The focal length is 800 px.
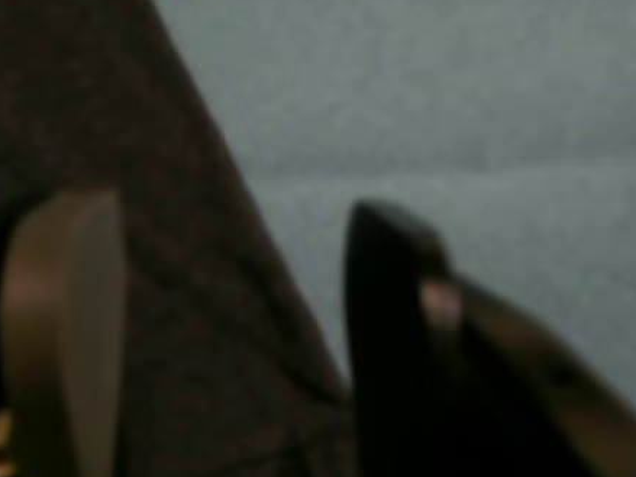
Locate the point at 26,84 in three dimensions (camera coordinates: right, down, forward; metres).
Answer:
(-0.064, -0.033, 0.170)

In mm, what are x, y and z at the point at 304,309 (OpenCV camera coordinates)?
(-3, 16, 173)

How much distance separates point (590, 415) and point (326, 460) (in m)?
0.104

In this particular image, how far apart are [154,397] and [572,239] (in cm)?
10.0

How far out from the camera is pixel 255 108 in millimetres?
178

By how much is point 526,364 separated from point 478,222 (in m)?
0.105

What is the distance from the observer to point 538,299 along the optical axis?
0.601 ft

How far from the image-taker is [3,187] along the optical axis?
0.166 metres

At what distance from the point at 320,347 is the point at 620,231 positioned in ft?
0.240

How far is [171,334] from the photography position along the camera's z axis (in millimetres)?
168

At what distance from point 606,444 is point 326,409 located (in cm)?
10.6

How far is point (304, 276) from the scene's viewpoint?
0.573 feet

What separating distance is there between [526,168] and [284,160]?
5.5 cm

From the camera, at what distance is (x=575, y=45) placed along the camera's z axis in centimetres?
19.3

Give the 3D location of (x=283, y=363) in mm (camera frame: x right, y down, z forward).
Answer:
(-8, 27, 171)

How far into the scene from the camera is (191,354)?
169 millimetres

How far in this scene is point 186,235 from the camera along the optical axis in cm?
17.2

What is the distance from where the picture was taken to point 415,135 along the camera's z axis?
18.3cm
